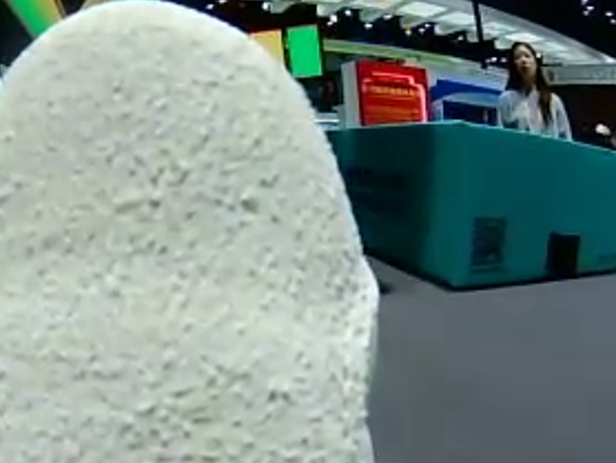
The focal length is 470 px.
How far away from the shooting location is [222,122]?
56 mm

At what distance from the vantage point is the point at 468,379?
232mm

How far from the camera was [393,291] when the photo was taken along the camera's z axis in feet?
1.266

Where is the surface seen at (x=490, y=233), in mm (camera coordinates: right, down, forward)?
(163, -4, 396)

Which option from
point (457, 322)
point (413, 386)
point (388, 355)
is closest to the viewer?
point (413, 386)

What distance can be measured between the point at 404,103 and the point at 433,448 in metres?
7.355

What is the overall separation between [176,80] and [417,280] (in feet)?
1.286

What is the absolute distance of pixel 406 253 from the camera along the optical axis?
1.523 ft

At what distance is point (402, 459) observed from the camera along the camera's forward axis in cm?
16.5

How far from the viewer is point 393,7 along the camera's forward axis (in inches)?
278.80

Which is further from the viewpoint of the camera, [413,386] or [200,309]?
[413,386]

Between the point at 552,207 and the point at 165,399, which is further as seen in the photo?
the point at 552,207

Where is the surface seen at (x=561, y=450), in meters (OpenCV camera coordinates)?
(0.117, 0.083, 0.166)

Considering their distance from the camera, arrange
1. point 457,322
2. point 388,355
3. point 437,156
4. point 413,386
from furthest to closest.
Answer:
point 437,156
point 457,322
point 388,355
point 413,386

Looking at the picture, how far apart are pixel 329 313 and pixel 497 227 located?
0.380 meters

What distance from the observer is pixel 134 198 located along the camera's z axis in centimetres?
5.2

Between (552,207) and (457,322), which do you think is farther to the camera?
(552,207)

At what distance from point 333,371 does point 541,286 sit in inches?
16.85

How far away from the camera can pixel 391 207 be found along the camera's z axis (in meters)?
0.487

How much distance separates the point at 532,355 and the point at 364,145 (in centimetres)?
32.1

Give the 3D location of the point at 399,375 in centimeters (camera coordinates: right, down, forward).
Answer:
(5.1, 7.2, 23.6)

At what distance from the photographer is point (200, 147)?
0.180 ft

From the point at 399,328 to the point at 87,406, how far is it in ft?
0.905
